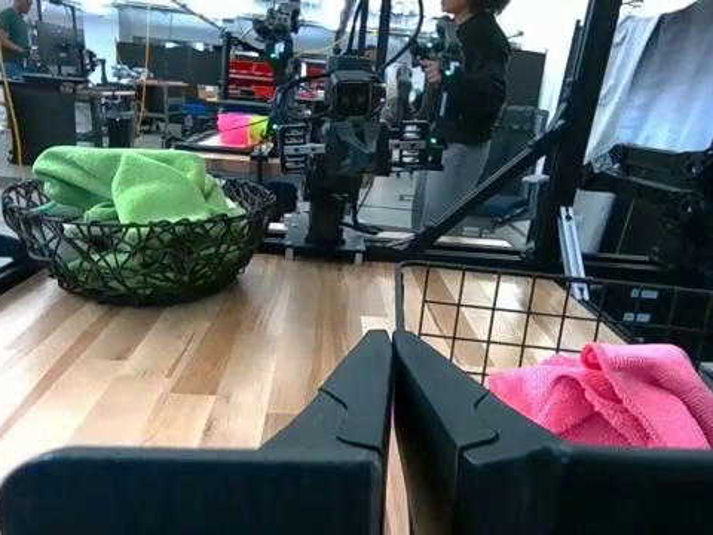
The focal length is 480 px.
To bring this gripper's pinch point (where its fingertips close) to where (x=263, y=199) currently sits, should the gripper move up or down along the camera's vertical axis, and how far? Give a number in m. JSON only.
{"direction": "up", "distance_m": 0.115}

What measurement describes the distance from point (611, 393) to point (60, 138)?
5.871 metres

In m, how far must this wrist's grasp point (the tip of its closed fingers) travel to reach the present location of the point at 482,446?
0.050

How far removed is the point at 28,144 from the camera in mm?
4862

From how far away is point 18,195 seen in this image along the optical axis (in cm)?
55.0

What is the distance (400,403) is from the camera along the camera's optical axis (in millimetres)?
91

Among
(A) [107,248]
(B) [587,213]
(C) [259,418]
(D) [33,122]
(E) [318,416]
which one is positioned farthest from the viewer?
(D) [33,122]

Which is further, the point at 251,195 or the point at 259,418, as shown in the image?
the point at 251,195

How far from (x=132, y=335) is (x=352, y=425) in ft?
1.577

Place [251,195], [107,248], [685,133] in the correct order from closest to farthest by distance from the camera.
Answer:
1. [107,248]
2. [251,195]
3. [685,133]

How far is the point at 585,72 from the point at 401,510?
656 mm

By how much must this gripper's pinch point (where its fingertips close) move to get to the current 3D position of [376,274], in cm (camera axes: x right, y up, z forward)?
(2.1, 1.0, 60.9)

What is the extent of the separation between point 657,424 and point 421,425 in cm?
24.1

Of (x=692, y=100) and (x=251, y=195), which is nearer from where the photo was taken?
(x=251, y=195)

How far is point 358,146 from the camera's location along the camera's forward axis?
0.543m

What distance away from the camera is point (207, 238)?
528mm

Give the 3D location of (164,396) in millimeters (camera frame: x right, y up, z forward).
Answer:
(-160, -107, 395)

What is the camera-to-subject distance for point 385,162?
0.584 metres

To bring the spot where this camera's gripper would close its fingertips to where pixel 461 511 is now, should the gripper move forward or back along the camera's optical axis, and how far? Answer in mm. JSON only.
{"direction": "back", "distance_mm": 48}

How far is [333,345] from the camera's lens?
1.655 feet

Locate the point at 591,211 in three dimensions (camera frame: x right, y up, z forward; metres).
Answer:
(1.626, 0.385, 3.335)

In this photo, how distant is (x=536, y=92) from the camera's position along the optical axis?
149.17 inches

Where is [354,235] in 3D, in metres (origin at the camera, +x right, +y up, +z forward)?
(-0.004, 0.053, 0.805)

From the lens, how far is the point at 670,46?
9.419 ft

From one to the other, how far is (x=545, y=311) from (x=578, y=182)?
0.235 m

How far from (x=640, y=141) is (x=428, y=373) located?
3446mm

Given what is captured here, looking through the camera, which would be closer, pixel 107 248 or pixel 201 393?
pixel 201 393
